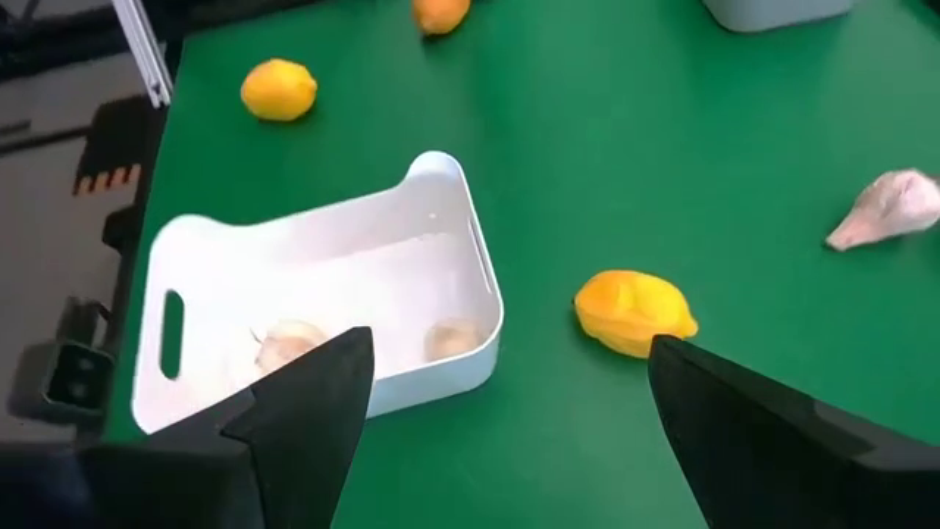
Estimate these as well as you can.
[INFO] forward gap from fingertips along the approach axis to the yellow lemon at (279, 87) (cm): 35.3
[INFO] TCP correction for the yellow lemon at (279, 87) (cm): left 18.2, up 5.6
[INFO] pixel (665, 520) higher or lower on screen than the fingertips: lower
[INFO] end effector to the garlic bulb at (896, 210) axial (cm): 19.3
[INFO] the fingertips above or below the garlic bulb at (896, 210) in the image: below
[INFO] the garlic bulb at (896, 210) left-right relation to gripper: right
